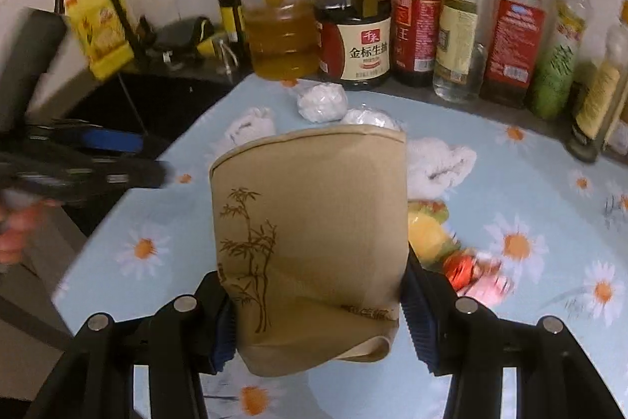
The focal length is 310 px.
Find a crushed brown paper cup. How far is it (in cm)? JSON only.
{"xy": [307, 235], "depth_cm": 8.7}
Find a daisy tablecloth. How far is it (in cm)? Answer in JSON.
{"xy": [552, 190], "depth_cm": 25.2}
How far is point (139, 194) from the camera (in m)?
0.300
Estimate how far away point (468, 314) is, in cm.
7.0
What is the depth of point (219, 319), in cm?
7.5
